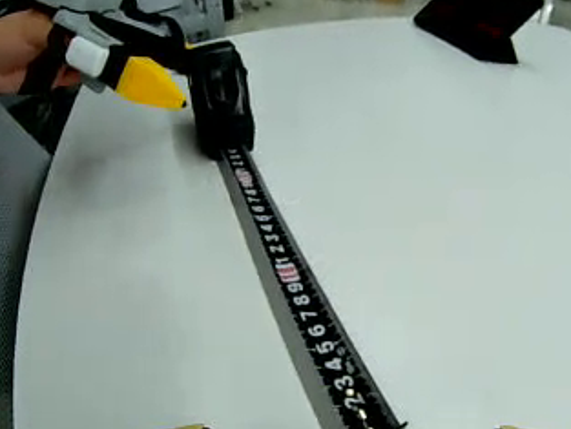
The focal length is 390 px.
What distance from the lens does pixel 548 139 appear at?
289mm

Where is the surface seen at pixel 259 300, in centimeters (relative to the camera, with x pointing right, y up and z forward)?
(-1.4, -4.5, 20.2)

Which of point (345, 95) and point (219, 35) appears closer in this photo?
point (345, 95)

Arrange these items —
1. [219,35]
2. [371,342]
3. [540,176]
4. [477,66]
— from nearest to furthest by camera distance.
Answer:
[371,342]
[540,176]
[477,66]
[219,35]

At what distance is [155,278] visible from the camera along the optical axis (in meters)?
0.221

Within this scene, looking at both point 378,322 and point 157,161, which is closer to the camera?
point 378,322

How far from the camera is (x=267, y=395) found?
0.163 m

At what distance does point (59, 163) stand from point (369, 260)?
1.111 feet

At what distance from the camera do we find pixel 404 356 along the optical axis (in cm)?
16.8

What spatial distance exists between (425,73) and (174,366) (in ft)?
1.290

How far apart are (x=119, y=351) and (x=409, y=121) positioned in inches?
11.24

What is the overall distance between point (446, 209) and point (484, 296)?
0.071 m

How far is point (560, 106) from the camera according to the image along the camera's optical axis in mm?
337

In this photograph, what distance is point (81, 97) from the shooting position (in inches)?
19.87

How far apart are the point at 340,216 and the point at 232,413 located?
136mm

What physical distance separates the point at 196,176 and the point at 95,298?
0.121 m

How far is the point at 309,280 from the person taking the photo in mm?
201

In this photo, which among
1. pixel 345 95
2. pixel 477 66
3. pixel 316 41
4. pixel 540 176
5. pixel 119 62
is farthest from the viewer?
pixel 316 41

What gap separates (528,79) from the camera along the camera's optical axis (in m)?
0.392

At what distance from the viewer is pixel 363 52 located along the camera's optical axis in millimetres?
485

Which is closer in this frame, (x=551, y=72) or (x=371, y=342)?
(x=371, y=342)

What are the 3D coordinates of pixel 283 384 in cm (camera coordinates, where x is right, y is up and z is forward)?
(-0.3, -7.8, 16.6)

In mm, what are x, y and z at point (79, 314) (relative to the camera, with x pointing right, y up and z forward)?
(-128, -57, 206)
